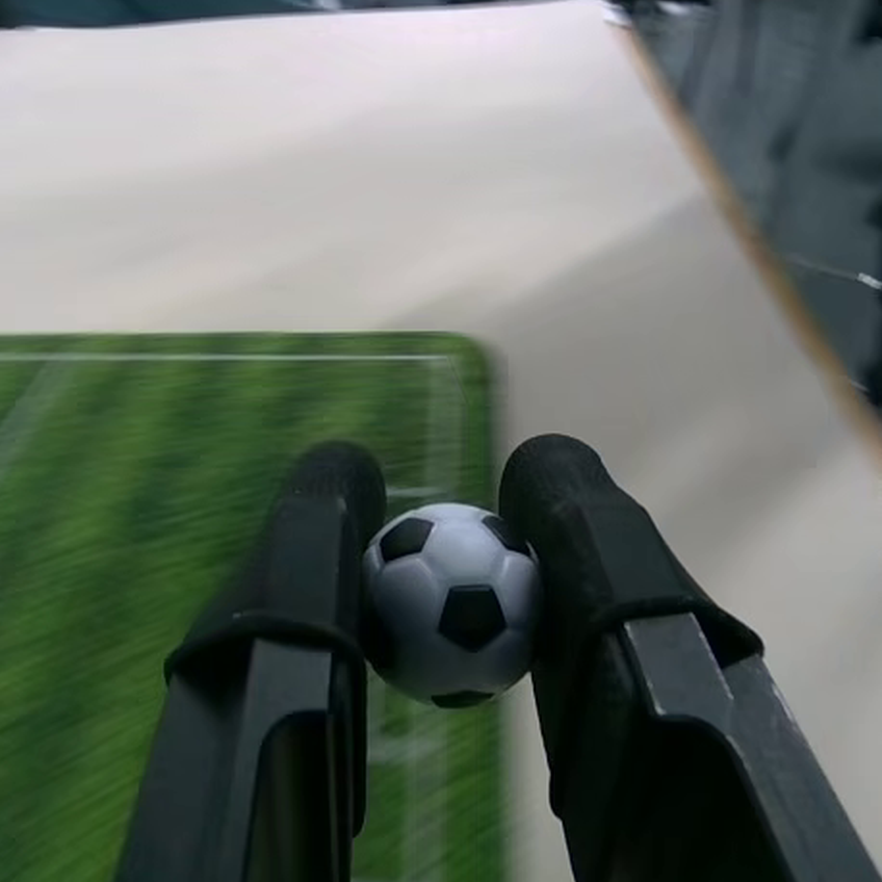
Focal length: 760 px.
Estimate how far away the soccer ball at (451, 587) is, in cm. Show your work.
True size: about 2.2 cm
Endpoints: (451, 505), (451, 705)
Apparent size = 705 - 505 = 200 px
Distance = focal length * true size / apparent size = 760 * 2.2 / 200 = 8.4 cm
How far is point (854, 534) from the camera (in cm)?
15.6
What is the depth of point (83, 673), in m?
0.144
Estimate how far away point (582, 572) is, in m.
0.070
